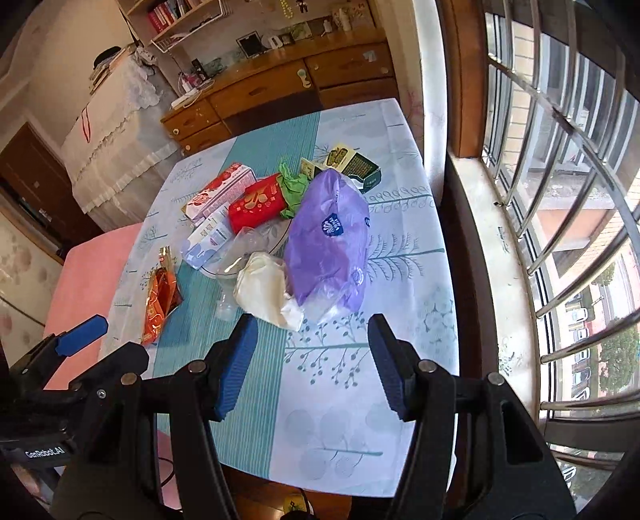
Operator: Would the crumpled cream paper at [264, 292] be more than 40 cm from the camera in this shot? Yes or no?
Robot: No
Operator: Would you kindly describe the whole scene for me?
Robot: A table with a patterned white and teal cover stands beside a curved, barred window, with a pile of colourful packets and bags on it. Behind it are a wooden unit with drawers and something draped in a pale lace-edged cloth. Black robotic gripper parts reach in from the bottom of the picture.
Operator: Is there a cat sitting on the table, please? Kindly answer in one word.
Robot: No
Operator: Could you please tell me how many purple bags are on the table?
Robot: One purple bag.
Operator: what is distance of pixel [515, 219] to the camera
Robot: 54.6 cm
